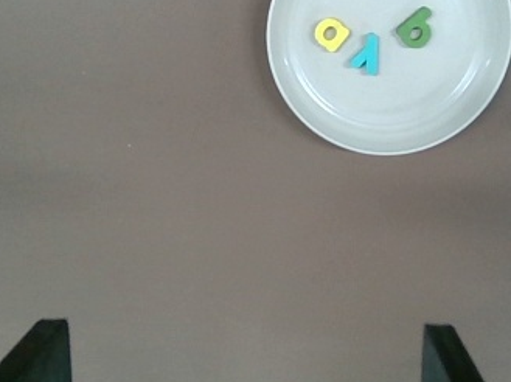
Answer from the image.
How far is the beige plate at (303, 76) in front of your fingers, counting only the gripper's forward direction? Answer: Approximately 35.1 cm
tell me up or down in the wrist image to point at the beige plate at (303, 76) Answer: Up
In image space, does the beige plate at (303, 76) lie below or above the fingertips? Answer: Above
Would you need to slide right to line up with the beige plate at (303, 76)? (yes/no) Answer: Yes
